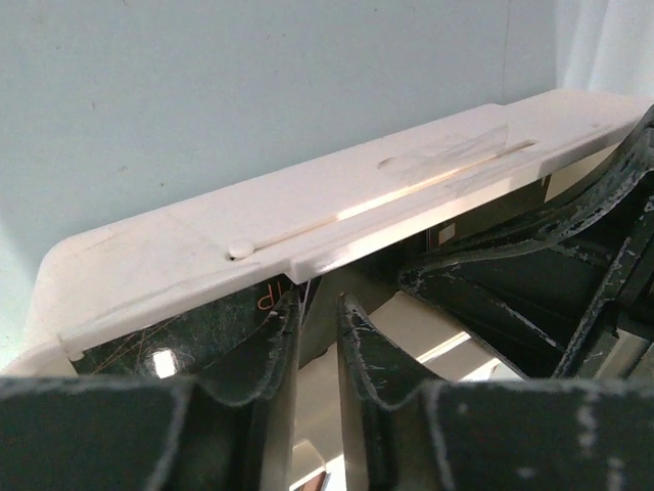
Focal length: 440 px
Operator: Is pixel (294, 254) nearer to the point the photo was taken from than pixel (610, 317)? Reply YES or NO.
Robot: YES
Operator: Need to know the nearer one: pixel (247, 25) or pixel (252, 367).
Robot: pixel (252, 367)
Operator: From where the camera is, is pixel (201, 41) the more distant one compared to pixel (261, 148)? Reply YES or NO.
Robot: NO
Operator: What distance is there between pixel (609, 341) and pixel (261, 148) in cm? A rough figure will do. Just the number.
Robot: 13
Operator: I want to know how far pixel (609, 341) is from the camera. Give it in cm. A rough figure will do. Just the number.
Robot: 14
